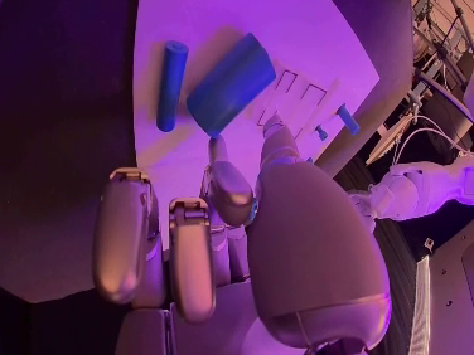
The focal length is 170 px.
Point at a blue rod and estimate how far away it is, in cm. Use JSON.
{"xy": [170, 86], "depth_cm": 9.4}
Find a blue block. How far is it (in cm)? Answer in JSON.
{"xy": [230, 83], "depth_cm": 10.1}
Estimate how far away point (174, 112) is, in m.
0.11
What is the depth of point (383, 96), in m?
0.37
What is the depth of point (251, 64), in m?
0.10
